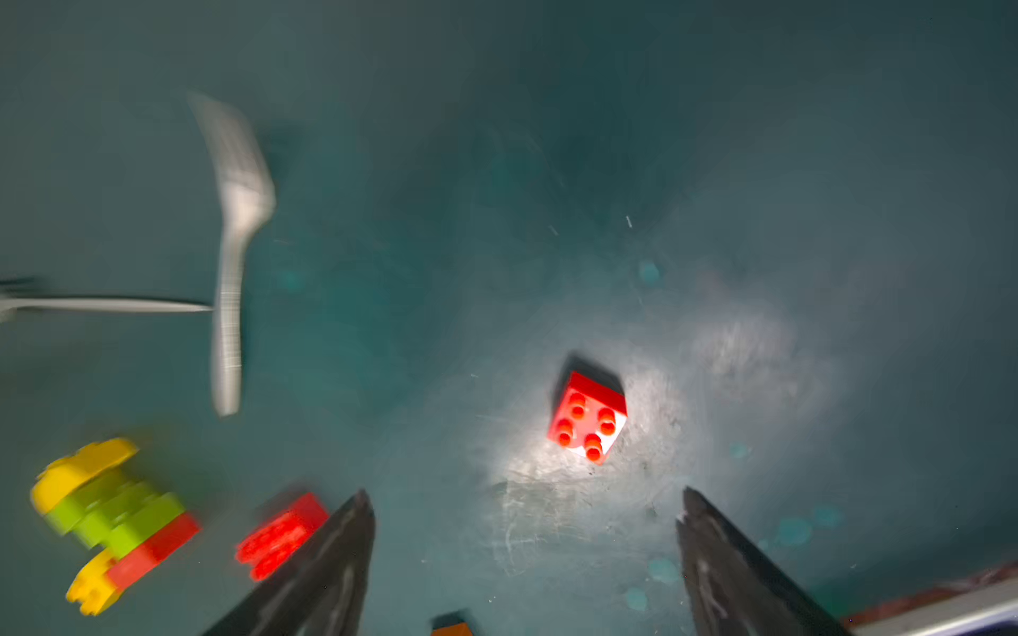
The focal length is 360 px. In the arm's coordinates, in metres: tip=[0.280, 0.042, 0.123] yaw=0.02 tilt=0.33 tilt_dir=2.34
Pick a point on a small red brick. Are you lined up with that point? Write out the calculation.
Small red brick: at (589, 417)
Spot straight below the gripper: (563, 366)
Gap right in the picture ≈ 0.016 m
Gap up in the picture ≈ -0.019 m
Picture right, in the arm's axes = (cos(yaw), sin(yaw)) = (cos(0.02), sin(0.02)) = (1.000, 0.020)
Picture up, in the arm's axes = (-sin(yaw), cos(yaw)) = (-0.020, 1.000)
Move = gap right · picture right + gap up · picture up = 0.016 · (1.000, 0.020) + (-0.019) · (-0.020, 1.000) = (0.016, -0.019) m
New position = tip + move = (0.280, 0.042) + (0.016, -0.019) = (0.296, 0.023) m
Length of the move = √(0.016² + (-0.019)²) = 0.025 m
Lined up (within 0.02 m)? 0.025 ≥ 0.02, so no
